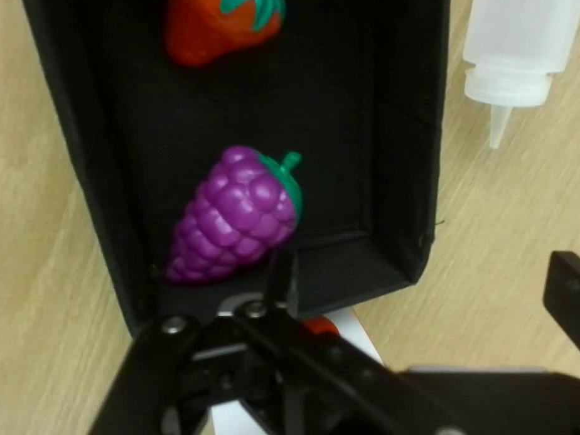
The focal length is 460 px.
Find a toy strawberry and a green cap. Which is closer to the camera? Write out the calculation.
Toy strawberry: at (226, 15), depth ~ 16.0 cm
Green cap: at (281, 169), depth ~ 21.5 cm
Compare the depths: 16.0 < 21.5
Answer: toy strawberry
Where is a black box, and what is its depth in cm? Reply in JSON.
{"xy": [331, 93], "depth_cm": 23.0}
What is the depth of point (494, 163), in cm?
30.2
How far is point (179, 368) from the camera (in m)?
0.09
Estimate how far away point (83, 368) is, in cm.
26.3
